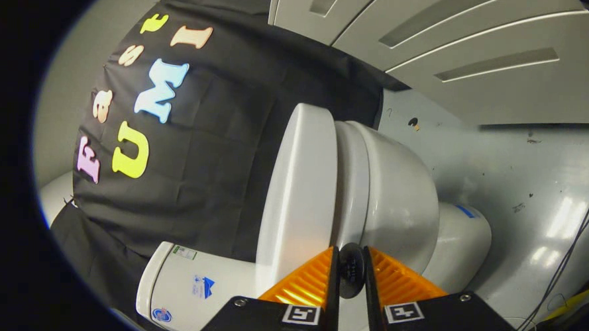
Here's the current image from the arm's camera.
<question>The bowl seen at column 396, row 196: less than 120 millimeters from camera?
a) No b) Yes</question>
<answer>a</answer>
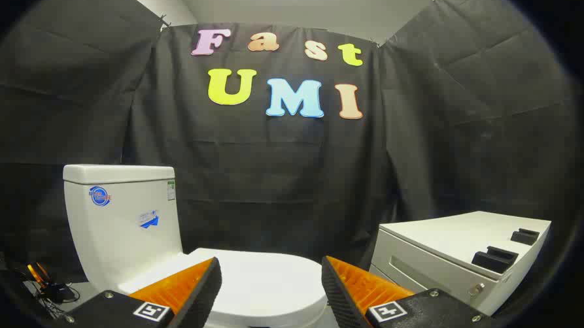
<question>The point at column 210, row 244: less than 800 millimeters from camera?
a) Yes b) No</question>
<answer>b</answer>
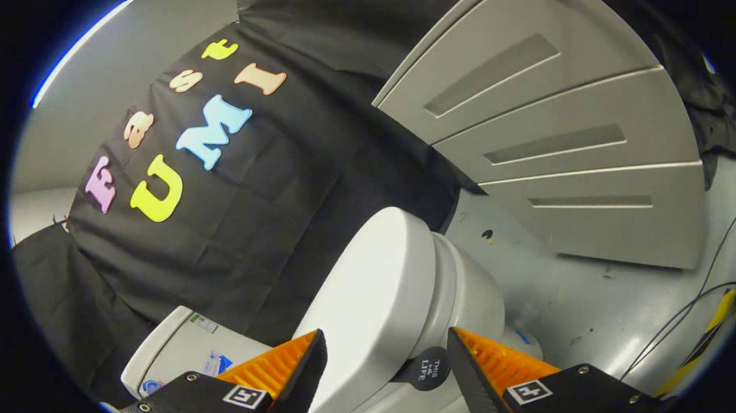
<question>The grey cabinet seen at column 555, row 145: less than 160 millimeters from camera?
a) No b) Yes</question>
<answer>a</answer>
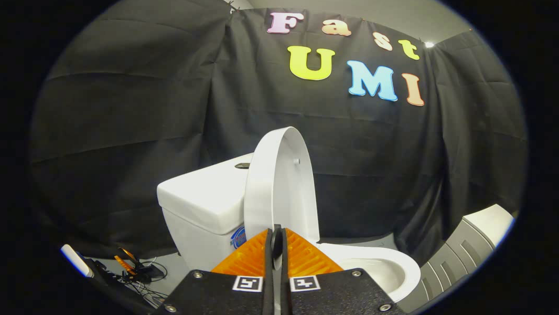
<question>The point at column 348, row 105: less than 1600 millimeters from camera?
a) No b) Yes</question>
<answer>b</answer>
